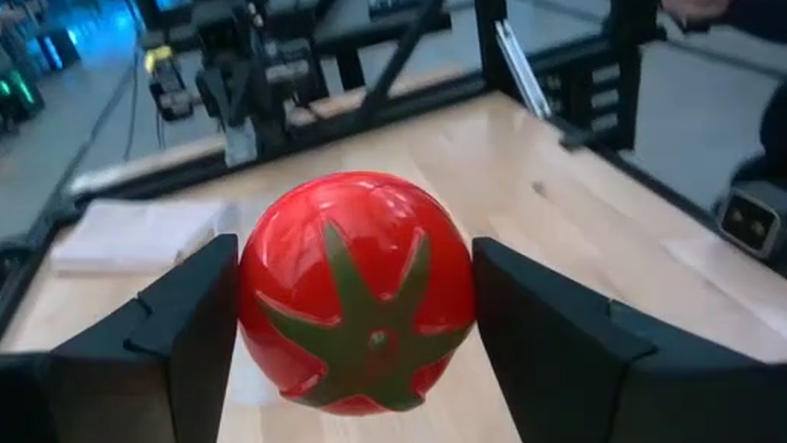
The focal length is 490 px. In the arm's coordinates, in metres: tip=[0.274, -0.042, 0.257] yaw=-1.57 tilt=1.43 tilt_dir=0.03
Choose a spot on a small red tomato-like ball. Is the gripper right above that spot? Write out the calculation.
Small red tomato-like ball: pixel (355, 263)
Spot straight below the gripper: (366, 265)
Offset right in the picture ≈ 0.000 m
Offset up in the picture ≈ -0.014 m
Picture right, in the arm's axes = (cos(yaw), sin(yaw)) = (cos(-1.57), sin(-1.57)) = (0.001, -1.000)
Picture up, in the arm's axes = (-sin(yaw), cos(yaw)) = (1.000, 0.001)
Move = offset right × picture right + offset up × picture up = 0.000 × (0.001, -1.000) + (-0.014) × (1.000, 0.001) = (-0.014, 0.000) m
Target = tip + move = (0.274, -0.042) + (-0.014, 0.000) = (0.260, -0.042) m
Distance to move = √((-0.014)² + 0.000²) = 0.014 m
Lined up (within 0.02 m)? 0.014 < 0.02, so yes
